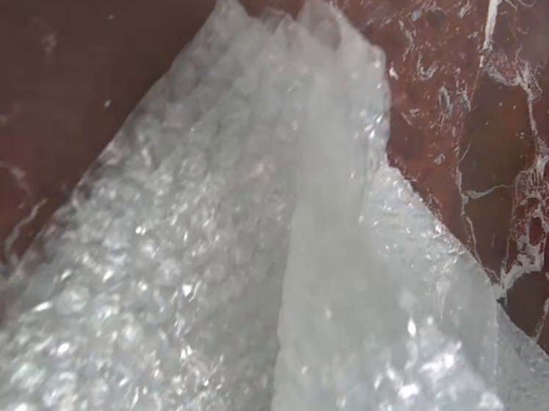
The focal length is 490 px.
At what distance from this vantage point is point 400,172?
24.4cm

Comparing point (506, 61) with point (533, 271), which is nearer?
point (506, 61)

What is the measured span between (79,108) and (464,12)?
0.723 ft

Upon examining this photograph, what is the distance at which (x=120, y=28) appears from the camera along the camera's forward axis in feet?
0.481

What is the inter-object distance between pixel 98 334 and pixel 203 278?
0.036 meters

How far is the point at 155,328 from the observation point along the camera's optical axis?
16.3 centimetres

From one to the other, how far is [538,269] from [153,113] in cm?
32.6

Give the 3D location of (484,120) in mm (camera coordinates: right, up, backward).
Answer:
(129, 49, -293)

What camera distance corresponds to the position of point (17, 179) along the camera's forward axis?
135 mm

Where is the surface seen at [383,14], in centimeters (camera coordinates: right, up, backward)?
(5.1, 8.5, -22.3)

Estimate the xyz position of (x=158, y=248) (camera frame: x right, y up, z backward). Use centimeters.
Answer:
(-3.7, -1.2, -16.2)

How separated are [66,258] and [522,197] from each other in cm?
30.3

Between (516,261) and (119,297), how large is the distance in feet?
0.934

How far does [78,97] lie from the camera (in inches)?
5.58

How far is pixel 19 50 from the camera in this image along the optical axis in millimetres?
131

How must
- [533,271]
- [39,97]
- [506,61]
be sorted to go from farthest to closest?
[533,271] → [506,61] → [39,97]

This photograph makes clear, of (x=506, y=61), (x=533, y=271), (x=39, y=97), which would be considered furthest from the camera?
(x=533, y=271)

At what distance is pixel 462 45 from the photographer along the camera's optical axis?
26.8cm

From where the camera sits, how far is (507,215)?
0.326 metres

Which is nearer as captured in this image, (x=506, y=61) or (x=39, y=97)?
(x=39, y=97)

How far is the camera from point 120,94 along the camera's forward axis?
14.9 centimetres
